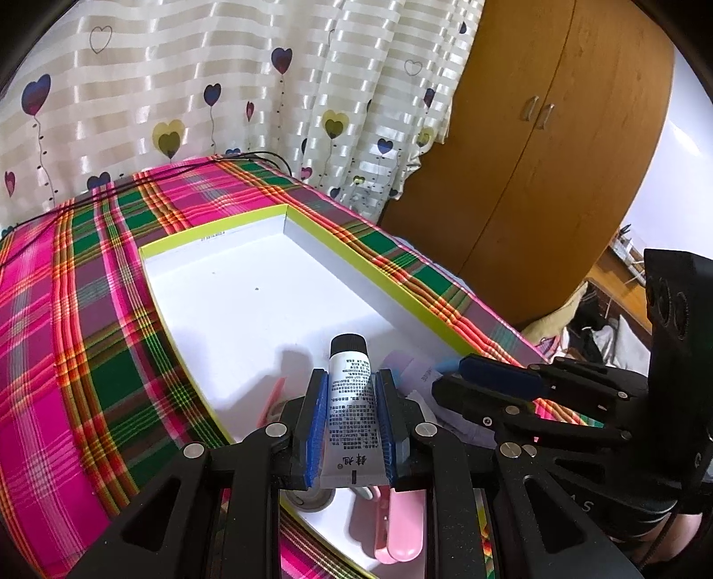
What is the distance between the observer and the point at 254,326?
0.184m

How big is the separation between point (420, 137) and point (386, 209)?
37.6cm

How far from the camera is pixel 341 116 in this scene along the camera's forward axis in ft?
1.861

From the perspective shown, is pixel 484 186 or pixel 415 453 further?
pixel 484 186

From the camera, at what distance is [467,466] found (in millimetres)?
61

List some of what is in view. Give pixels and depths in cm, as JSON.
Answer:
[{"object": "small round tin", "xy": [308, 501], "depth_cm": 10.5}, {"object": "pink clip", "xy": [397, 530], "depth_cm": 9.5}, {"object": "white tube", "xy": [350, 397], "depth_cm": 10.9}]

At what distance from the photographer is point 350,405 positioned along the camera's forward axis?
107mm

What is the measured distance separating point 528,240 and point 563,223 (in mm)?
142

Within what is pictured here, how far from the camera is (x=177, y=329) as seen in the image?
162mm

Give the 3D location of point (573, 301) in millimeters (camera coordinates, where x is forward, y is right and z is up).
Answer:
(773, 799, 18)

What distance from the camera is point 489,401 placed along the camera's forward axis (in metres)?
0.119

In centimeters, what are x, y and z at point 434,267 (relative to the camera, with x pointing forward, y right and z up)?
(30.4, 9.1, 4.4)

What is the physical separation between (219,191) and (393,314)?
0.282m

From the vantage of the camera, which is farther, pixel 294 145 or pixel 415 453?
pixel 294 145

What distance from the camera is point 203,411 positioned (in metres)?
0.135

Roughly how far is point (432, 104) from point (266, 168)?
0.596 metres

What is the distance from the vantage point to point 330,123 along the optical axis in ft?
1.875
